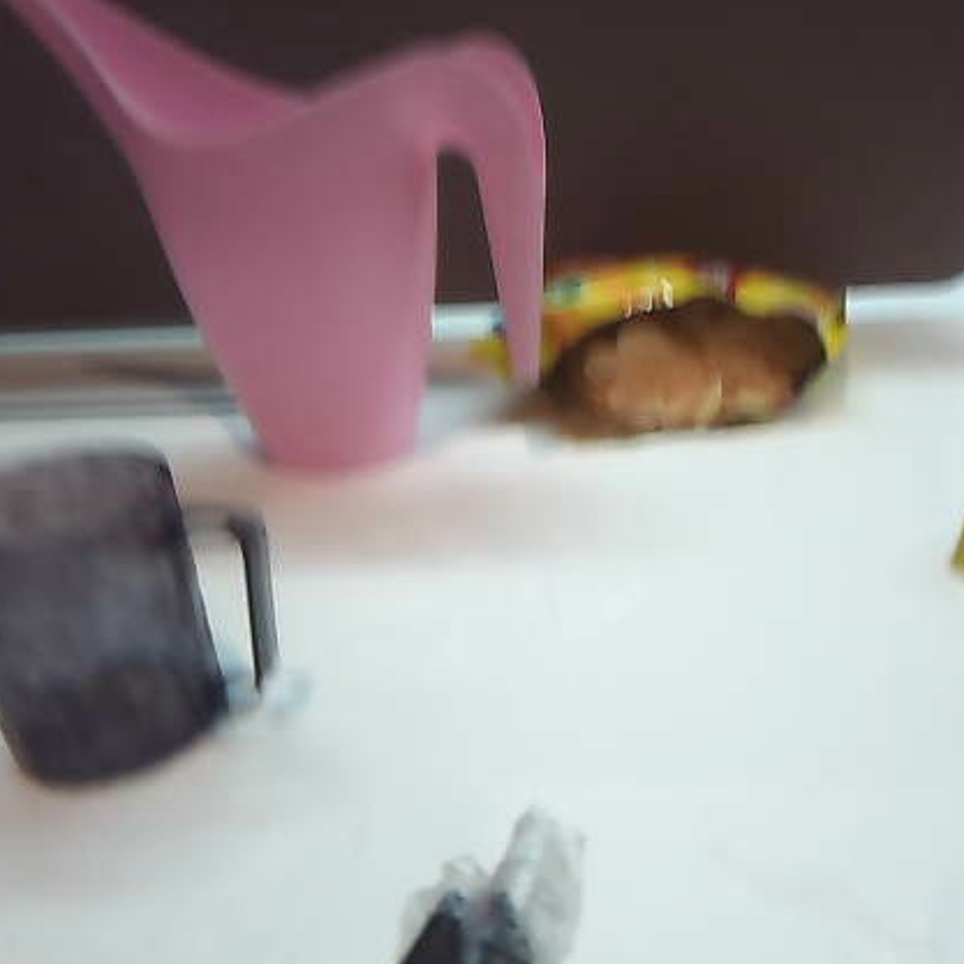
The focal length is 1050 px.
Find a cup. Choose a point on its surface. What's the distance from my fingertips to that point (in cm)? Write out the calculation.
Where the fingertips would meet: pixel (476, 914), depth ≈ 9.6 cm
Cup: pixel (61, 565), depth ≈ 32.2 cm
Ahead = object depth - fingertip depth = 32.2 - 9.6 = 22.6 cm
Right of the fingertips ≈ -14.8 cm
Down from the fingertips ≈ -1.9 cm
Distance = sqrt(ahead^2 + right^2 + down^2) = sqrt(22.6^2 + (-14.8)^2 + (-1.9)^2) = 27.1 cm
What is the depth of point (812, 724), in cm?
36.2
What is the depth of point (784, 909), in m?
0.292
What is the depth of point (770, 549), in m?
0.470
